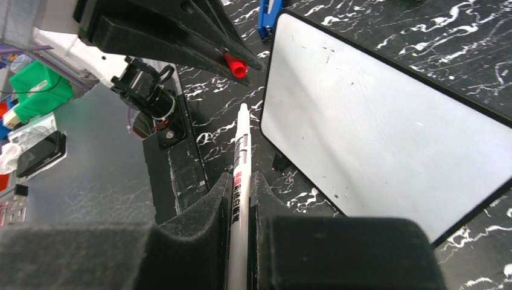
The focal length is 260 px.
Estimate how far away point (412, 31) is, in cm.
46.5
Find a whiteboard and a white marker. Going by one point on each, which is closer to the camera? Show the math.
Whiteboard: pixel (404, 155), depth: about 25.1 cm
White marker: pixel (239, 240), depth: about 11.0 cm
Depths: 11.0 < 25.1
Answer: white marker
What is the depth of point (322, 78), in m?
0.309
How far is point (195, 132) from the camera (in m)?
0.555
